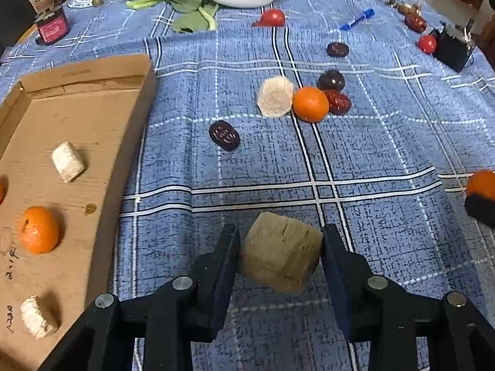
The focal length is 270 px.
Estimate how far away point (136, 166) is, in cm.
19.6
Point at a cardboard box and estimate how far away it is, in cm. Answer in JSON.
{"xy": [95, 104], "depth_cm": 22.9}
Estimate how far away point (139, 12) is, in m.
0.350
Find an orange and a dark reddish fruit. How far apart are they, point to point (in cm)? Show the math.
Orange: at (311, 106), depth ≈ 22.2 cm
Dark reddish fruit: at (340, 104), depth ≈ 23.7 cm
Difference across the image ≈ 3.0 cm
Depth difference = 23.7 − 22.2 = 1.5 cm
Total distance = √(difference across the image² + depth difference²) = √(3.0² + 1.5²) = 3.4 cm
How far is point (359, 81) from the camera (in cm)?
28.4
